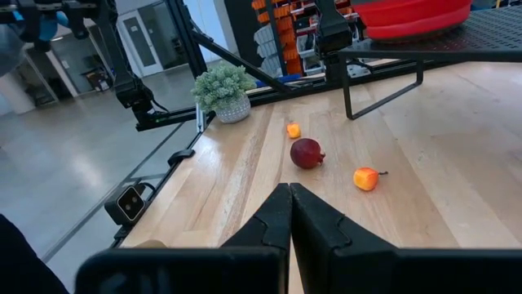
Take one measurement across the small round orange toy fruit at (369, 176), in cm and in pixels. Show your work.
Real size ≈ 2.9 cm
Opposite edges: (366, 191), (371, 168)
Apparent size = √((371 - 366)² + (191 - 168)²) = 24 px
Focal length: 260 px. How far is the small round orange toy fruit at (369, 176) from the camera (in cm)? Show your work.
Distance from the camera = focal length × real size / apparent size = 260 × 2.9 / 24 = 31.4 cm
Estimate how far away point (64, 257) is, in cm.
174.4
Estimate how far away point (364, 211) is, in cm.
31.3
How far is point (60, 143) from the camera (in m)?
4.229
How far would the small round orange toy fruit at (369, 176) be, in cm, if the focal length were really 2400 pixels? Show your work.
Distance from the camera = focal length × real size / apparent size = 2400 × 2.9 / 24 = 290.0 cm
